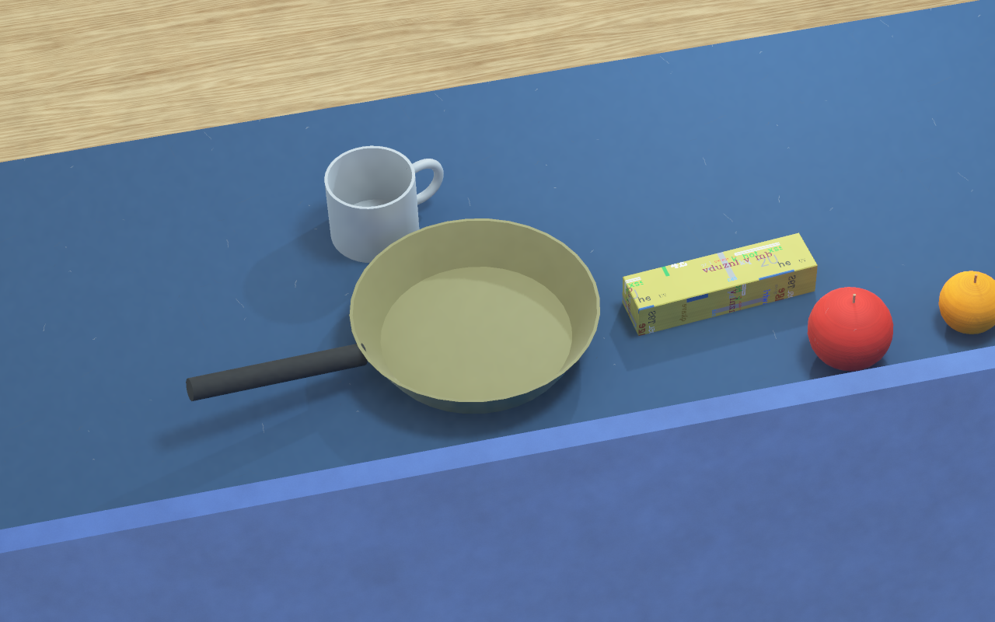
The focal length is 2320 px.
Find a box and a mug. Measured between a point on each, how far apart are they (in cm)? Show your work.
Box: at (719, 284), depth ~ 224.2 cm
Mug: at (375, 199), depth ~ 238.3 cm
Offset across the image ~ 35.1 cm
Depth offset = 238.3 - 224.2 = 14.1 cm
Total distance = sqrt(offset across the image**2 + depth offset**2) = sqrt(35.1**2 + 14.1**2) = 37.8 cm
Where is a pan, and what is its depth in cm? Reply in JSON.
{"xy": [455, 319], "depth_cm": 226.6}
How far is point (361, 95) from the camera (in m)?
3.52
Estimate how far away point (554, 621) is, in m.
1.75
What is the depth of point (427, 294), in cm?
229.0
